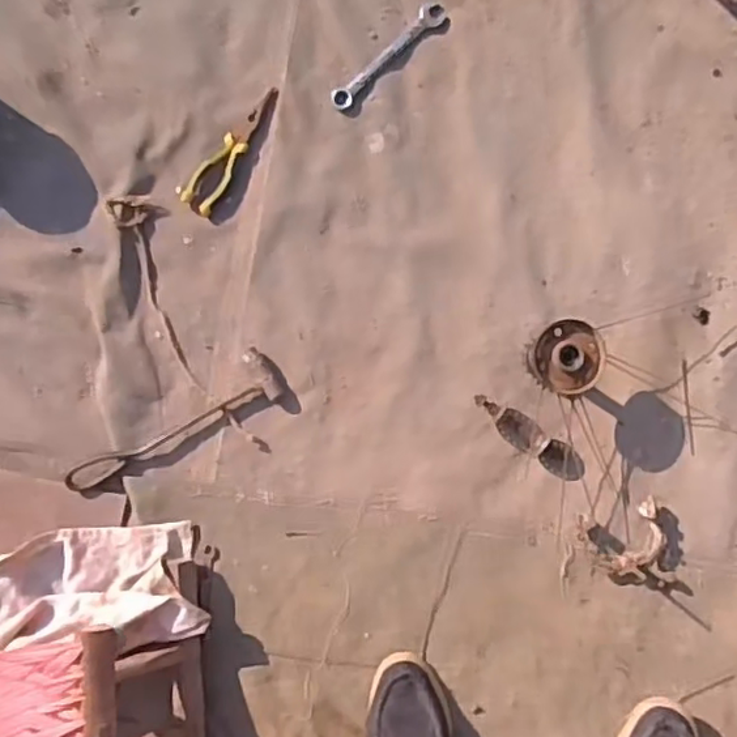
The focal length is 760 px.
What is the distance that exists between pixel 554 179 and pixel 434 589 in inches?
21.64

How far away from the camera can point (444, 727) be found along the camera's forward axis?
92.4cm

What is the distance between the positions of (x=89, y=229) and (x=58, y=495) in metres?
0.35

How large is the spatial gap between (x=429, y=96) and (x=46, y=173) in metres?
0.51

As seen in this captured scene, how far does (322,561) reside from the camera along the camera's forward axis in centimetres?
97.5

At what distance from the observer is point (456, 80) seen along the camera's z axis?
994 mm

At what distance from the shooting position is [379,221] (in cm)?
98.9

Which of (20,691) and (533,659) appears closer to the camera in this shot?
(20,691)

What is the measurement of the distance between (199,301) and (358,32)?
1.346 feet

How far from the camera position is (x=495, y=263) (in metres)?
0.97

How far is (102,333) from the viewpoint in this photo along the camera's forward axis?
0.99m

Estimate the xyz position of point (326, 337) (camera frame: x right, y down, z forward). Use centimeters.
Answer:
(-5.5, -4.0, 98.7)

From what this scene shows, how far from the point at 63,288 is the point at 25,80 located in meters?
0.28

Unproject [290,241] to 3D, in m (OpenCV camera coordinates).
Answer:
(-0.101, -0.165, 0.989)

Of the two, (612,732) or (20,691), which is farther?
(612,732)

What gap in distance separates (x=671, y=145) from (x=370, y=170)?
390 millimetres

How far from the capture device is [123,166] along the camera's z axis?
1.00m

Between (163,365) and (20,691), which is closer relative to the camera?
(20,691)

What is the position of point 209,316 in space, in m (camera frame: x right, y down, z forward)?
(-0.207, -0.067, 0.992)

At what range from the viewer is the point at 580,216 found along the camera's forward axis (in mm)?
989

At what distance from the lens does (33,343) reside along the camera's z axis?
0.99 m
